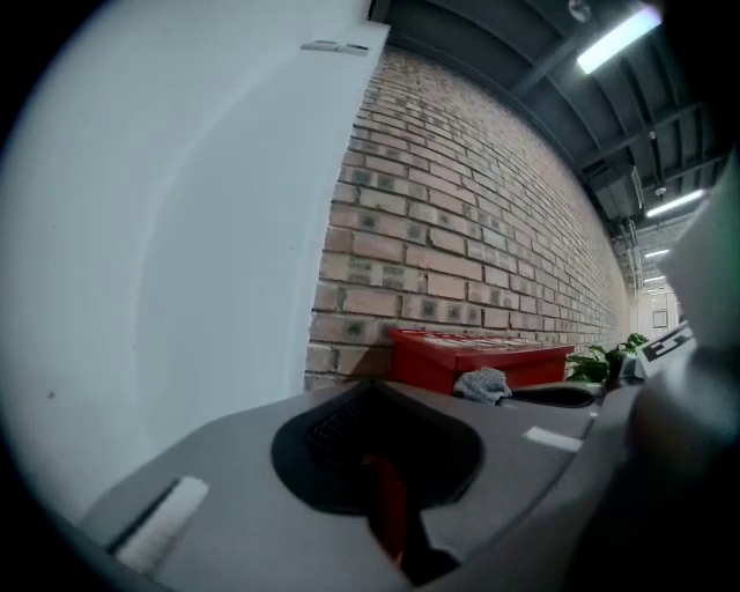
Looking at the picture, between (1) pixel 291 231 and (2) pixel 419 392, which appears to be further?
(1) pixel 291 231

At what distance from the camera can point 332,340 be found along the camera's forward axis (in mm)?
327

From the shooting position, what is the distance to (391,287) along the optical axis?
1.195ft

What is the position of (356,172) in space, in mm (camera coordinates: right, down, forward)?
(-31, -305, 378)

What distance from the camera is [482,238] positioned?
0.446m

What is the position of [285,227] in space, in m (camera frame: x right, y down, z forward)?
(-0.086, -0.070, 0.161)

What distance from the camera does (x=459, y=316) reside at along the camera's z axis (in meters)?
0.398

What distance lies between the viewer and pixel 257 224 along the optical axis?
5.83 inches

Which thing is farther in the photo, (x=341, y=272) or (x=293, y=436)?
(x=341, y=272)

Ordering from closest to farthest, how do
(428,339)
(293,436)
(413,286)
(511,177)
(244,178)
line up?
1. (293,436)
2. (244,178)
3. (428,339)
4. (413,286)
5. (511,177)

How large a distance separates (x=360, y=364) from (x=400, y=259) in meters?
0.239

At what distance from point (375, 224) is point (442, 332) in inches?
11.30

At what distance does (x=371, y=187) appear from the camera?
1.251 feet

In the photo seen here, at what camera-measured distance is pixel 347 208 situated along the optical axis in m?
0.362

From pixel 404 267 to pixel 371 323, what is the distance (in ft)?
0.465

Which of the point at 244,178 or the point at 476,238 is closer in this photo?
the point at 244,178

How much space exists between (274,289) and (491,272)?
1.742 ft

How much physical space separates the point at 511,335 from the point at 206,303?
67.6 cm

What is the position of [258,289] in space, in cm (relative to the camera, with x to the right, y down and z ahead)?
(-10.4, -0.6, 14.7)

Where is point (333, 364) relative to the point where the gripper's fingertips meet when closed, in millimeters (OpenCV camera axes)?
(-77, 81, 212)

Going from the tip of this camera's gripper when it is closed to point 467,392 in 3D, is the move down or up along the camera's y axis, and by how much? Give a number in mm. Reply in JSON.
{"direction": "down", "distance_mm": 29}

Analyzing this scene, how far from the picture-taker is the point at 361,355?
1.104ft

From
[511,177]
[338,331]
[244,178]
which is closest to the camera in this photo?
[244,178]

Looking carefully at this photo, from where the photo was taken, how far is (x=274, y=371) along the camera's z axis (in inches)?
5.61

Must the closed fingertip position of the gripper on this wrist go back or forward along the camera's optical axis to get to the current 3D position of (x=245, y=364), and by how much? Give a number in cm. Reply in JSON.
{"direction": "forward", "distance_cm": 2.3}

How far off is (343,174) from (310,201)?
26.8cm

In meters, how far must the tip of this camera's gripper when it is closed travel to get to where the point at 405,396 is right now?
0.025
